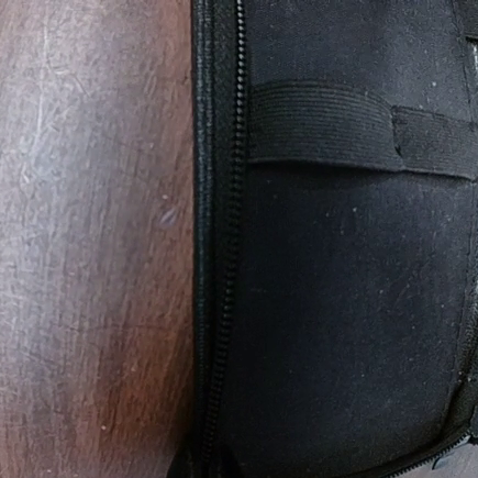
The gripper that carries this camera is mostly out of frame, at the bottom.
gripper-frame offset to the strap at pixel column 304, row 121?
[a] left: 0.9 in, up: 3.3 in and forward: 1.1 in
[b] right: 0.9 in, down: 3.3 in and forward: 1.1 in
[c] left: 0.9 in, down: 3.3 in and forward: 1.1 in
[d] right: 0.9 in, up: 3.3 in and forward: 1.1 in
d

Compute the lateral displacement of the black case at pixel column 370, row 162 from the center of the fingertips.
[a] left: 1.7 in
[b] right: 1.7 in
b

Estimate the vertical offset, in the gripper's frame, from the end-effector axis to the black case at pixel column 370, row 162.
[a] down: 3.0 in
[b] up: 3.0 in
b

